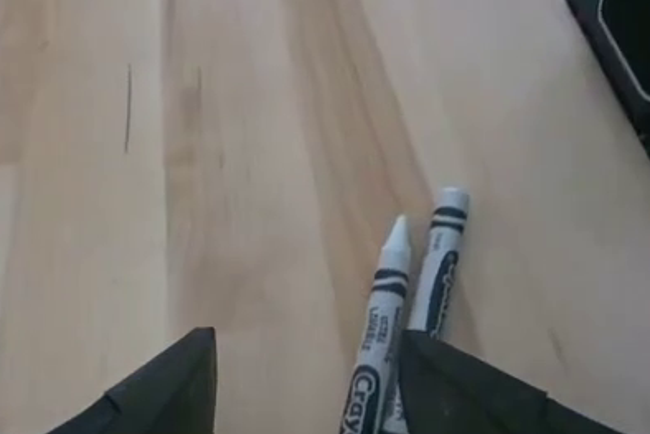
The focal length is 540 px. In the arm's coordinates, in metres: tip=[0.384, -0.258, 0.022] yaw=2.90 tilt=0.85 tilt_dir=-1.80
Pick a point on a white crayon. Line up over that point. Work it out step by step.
White crayon: at (381, 302)
Spot straight below the gripper: (304, 382)
Error right in the picture ≈ 0.019 m
Error up in the picture ≈ 0.017 m
Picture right, in the arm's axes = (cos(yaw), sin(yaw)) = (cos(2.90), sin(2.90)) = (-0.971, 0.239)
Picture up, in the arm's axes = (-sin(yaw), cos(yaw)) = (-0.239, -0.971)
Move = error right × picture right + error up × picture up = 0.019 × (-0.971, 0.239) + 0.017 × (-0.239, -0.971) = (-0.023, -0.012) m
New position = tip + move = (0.384, -0.258) + (-0.023, -0.012) = (0.361, -0.270) m
Distance to move = √((-0.023)² + (-0.012)²) = 0.026 m
Already lined up (within 0.02 m)? 0.026 ≥ 0.02, so no
